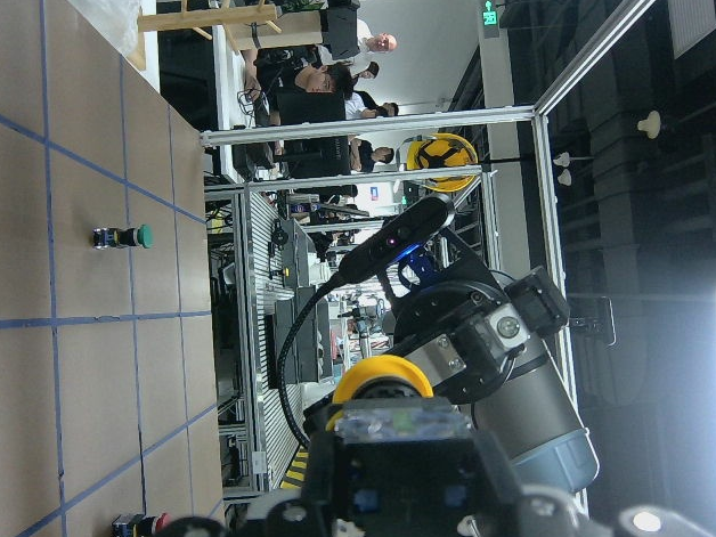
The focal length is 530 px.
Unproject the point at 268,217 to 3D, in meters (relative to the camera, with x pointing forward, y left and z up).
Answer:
(2.526, 0.427, 0.245)

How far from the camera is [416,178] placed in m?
2.187

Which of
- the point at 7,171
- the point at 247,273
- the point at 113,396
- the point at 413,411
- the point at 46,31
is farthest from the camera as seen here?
the point at 247,273

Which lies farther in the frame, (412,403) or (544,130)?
(544,130)

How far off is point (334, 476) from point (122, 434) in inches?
33.06

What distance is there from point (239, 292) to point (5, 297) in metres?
1.435

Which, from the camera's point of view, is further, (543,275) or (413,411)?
(543,275)

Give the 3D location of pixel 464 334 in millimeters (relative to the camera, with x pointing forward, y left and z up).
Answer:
(268, -54, -34)

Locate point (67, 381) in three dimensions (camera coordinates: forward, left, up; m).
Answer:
(0.711, 0.390, -0.152)

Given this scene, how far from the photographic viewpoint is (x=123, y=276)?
0.905m

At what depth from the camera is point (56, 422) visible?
677mm

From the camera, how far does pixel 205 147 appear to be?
5.105 ft

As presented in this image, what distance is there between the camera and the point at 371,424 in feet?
0.473

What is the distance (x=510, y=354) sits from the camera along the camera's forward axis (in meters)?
0.266

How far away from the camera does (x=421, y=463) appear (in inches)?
5.19

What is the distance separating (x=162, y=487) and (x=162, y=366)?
225 millimetres

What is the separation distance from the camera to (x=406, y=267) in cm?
35.3

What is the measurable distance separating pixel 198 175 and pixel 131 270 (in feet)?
1.710

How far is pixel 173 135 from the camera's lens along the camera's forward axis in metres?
1.223

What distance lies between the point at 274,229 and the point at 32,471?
2065 mm

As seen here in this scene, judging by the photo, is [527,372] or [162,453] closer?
[527,372]

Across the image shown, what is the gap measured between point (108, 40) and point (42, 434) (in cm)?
66.2

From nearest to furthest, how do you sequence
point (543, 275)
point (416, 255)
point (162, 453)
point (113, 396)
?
1. point (543, 275)
2. point (416, 255)
3. point (113, 396)
4. point (162, 453)
